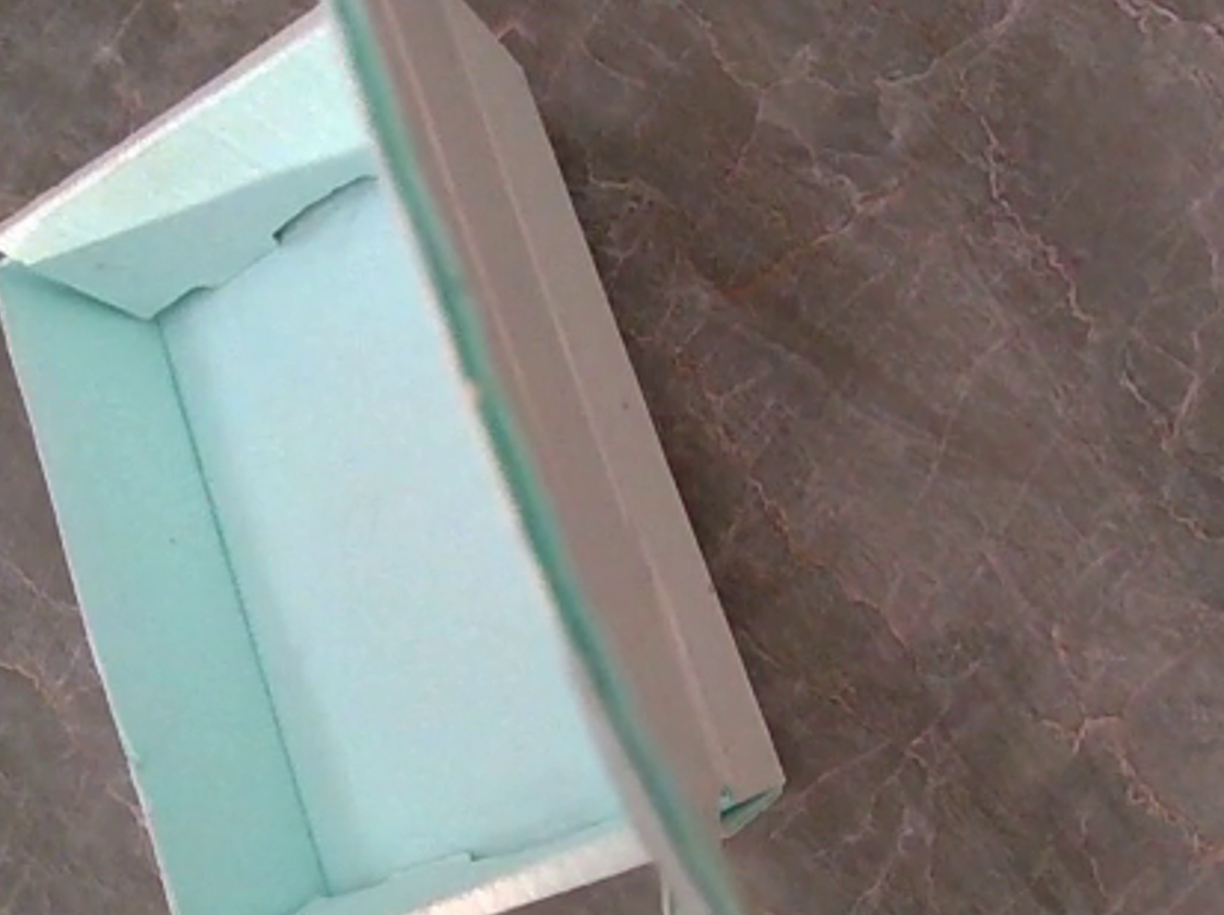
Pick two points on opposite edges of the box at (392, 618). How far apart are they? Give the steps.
True size: about 15.2 cm
Endpoints: (203, 93), (498, 910)
Size in pixels = sqrt((498 - 203)^2 + (910 - 93)^2) = 869 px
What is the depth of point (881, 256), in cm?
22.6
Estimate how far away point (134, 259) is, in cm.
23.4
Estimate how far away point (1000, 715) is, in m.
0.215
